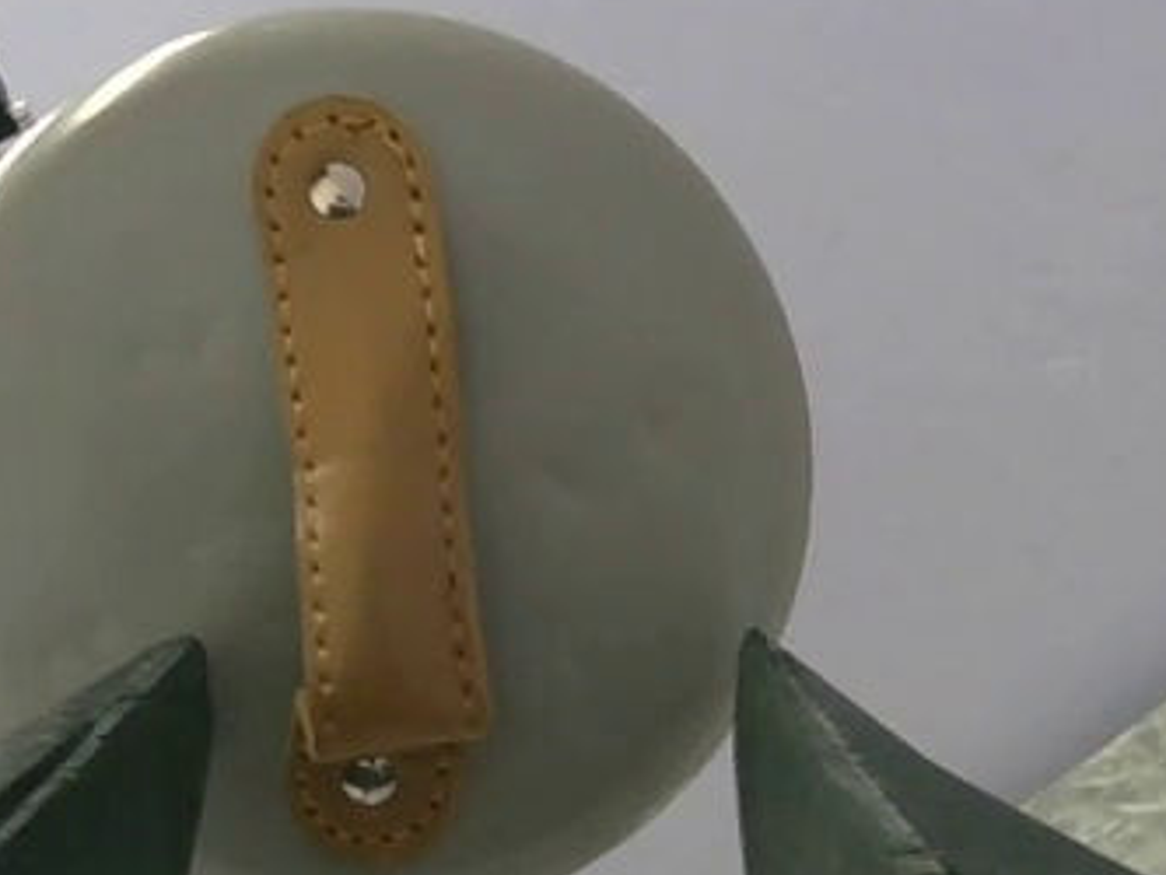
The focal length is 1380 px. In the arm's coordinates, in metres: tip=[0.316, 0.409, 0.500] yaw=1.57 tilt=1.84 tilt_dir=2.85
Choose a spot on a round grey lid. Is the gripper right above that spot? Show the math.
Round grey lid: pixel (85, 432)
Going straight down, the gripper lands at: (463, 674)
Offset right in the picture ≈ -0.007 m
Offset up in the picture ≈ 0.003 m
Picture right, in the arm's axes = (cos(yaw), sin(yaw)) = (cos(1.57), sin(1.57)) = (0.001, 1.000)
Picture up, in the arm's axes = (-sin(yaw), cos(yaw)) = (-1.000, 0.001)
Move = offset right × picture right + offset up × picture up = -0.007 × (0.001, 1.000) + 0.003 × (-1.000, 0.001) = (-0.003, -0.007) m
New position = tip + move = (0.316, 0.409) + (-0.003, -0.007) = (0.313, 0.402) m
Distance to move = √((-0.003)² + (-0.007)²) = 0.008 m
Lined up (within 0.02 m)? 0.008 < 0.02, so yes
